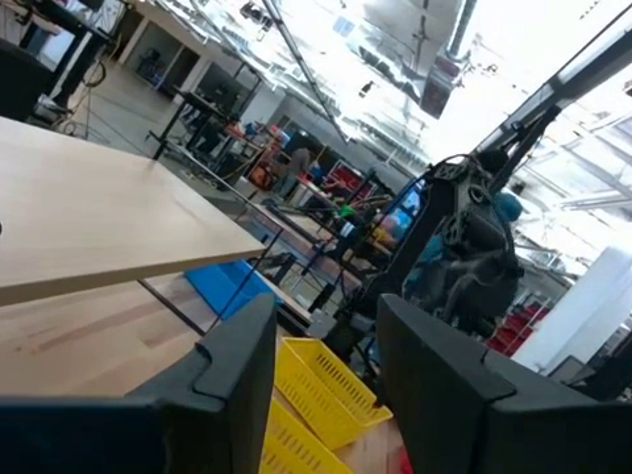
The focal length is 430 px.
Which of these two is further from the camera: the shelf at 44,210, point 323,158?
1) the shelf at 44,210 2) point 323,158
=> 2)
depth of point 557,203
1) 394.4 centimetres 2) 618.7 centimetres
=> 1)
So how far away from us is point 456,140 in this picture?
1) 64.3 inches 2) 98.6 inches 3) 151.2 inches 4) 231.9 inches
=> 3)
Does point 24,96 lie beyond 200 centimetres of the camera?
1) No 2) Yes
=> 2)
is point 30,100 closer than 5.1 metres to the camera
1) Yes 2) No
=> 1)
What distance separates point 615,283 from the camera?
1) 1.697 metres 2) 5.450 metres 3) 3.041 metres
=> 3)
